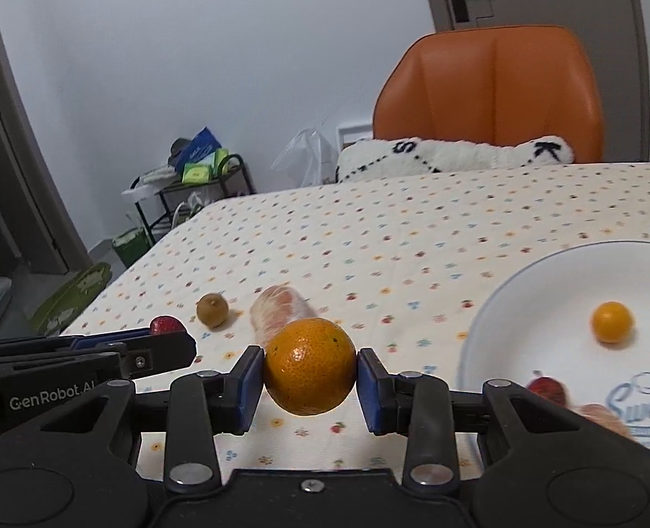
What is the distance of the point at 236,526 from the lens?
4.6 cm

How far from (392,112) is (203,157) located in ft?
4.427

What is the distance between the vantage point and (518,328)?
0.204 metres

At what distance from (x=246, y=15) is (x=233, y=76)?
0.301 m

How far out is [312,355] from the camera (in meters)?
0.131

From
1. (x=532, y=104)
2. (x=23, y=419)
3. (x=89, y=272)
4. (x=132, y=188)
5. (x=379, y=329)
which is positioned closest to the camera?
(x=23, y=419)

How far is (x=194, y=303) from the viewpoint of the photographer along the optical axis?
361mm

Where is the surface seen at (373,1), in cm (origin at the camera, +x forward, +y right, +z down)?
(137.5, 19.8, -103.3)

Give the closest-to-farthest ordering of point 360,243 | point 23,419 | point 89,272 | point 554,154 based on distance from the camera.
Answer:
point 23,419 → point 360,243 → point 554,154 → point 89,272

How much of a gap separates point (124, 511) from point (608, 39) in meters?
1.814

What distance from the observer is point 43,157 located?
215.5 cm

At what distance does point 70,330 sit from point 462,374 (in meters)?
0.391

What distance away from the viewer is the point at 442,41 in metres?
0.736

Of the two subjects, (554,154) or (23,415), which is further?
(554,154)

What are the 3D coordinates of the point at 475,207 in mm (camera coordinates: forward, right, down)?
(382, 147, -55)

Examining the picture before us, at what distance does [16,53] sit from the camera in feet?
6.058

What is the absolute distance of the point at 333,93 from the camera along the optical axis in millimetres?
1646

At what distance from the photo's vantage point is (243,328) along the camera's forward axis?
1.021ft

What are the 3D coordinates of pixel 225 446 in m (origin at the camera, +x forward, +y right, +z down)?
(0.215, -0.057, 0.105)

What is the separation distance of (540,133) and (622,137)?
114.3cm

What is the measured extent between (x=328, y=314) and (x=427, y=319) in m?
0.073

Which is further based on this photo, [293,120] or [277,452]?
[293,120]
